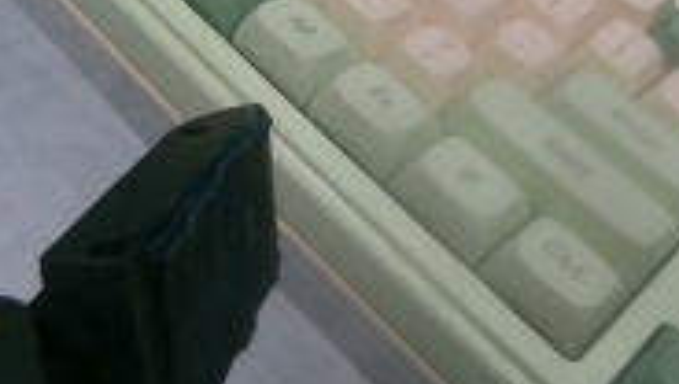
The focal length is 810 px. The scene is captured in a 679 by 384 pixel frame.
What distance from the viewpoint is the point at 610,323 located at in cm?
14.0

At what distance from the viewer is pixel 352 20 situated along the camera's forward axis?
17.0cm

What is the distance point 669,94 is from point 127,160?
11.6cm

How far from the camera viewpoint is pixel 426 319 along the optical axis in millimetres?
143

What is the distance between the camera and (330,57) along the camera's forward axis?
0.16 m

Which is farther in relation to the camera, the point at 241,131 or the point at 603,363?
the point at 603,363

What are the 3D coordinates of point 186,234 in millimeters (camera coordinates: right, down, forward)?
(-13, 4, 75)

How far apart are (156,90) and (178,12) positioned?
18 mm

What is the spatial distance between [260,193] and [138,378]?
29mm

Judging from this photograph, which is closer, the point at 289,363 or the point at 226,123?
the point at 226,123

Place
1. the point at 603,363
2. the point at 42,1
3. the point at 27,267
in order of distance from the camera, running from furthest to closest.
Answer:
the point at 42,1, the point at 27,267, the point at 603,363

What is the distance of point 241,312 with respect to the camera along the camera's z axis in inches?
3.52

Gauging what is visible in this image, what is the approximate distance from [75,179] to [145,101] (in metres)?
0.02

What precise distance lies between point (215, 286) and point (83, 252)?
1.5 cm

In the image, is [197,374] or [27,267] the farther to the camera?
[27,267]

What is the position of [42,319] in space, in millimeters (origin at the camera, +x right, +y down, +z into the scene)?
(-24, 11, 74)

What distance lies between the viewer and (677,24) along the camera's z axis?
0.18 meters

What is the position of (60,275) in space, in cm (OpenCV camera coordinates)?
(-2.2, 0.7, 7.1)

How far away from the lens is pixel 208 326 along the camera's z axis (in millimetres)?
81

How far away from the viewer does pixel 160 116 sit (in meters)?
0.18

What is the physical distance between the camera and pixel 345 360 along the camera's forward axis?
155 millimetres

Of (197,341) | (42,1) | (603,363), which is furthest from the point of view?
(42,1)
